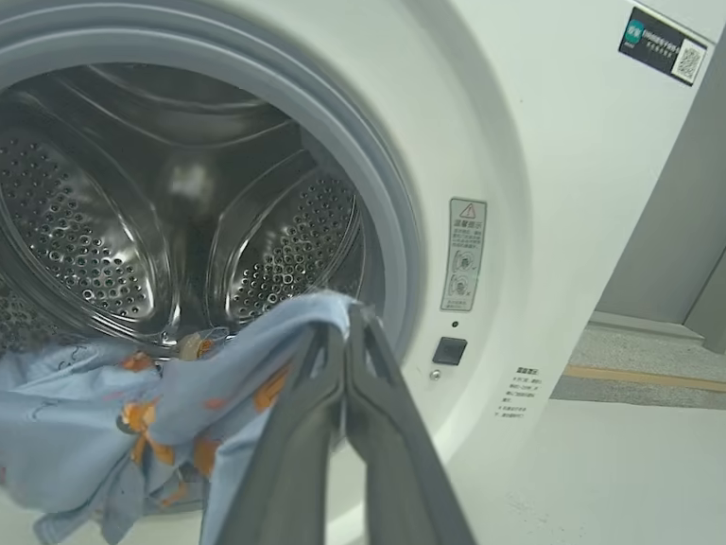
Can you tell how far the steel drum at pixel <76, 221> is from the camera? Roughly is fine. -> ~59 centimeters
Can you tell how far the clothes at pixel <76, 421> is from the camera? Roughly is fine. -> ~25 centimeters
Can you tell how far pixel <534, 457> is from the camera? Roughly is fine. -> ~101 centimeters
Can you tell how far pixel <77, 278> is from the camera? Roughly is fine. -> ~62 centimeters
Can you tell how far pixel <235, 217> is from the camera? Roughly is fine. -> ~63 centimeters
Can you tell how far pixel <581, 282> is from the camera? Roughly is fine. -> ~33 centimeters
